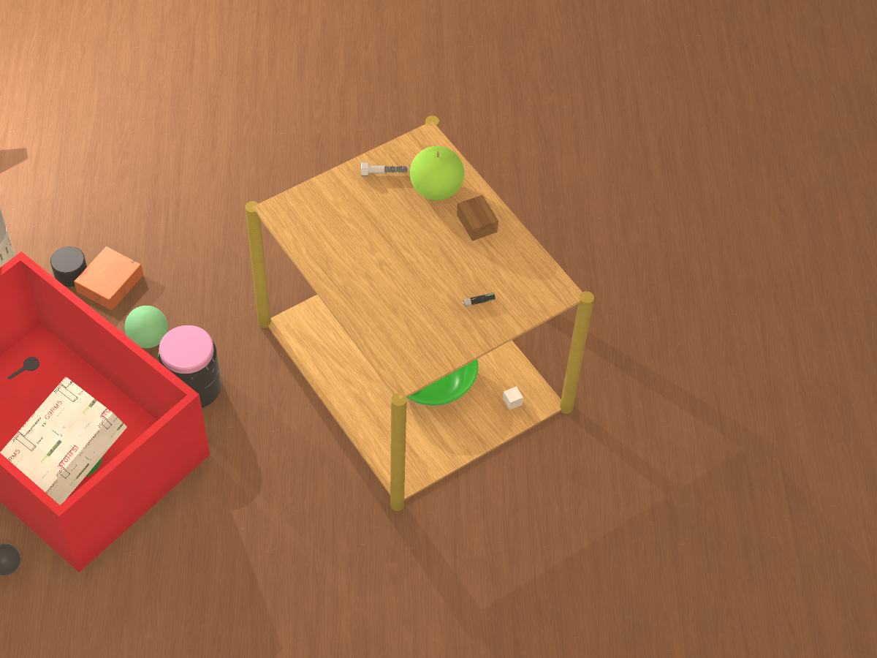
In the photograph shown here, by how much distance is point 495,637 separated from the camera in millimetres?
2193

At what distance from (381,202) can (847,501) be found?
0.83 m

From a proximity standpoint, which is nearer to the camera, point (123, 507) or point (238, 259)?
point (123, 507)

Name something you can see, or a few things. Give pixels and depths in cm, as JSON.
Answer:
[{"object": "cube", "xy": [512, 398], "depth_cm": 238.7}, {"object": "ball", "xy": [146, 326], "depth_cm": 240.3}]

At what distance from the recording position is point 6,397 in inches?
94.11

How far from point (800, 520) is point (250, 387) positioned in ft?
2.81

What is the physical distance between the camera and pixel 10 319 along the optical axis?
7.867 feet

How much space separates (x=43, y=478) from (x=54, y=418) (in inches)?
3.57

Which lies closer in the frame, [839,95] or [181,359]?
[181,359]

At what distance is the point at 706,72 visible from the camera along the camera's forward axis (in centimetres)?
283.1

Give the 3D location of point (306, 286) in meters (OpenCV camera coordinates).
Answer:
(-0.214, -0.069, 2.531)

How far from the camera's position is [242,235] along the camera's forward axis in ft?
8.48

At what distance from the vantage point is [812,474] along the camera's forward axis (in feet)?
7.74

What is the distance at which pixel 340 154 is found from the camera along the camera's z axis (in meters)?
2.69

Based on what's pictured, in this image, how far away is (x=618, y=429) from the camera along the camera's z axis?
7.854 feet

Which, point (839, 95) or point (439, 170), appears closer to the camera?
point (439, 170)

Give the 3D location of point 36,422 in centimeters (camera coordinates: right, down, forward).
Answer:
(-58.5, 13.5, 226.7)

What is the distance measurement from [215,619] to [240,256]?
2.104ft
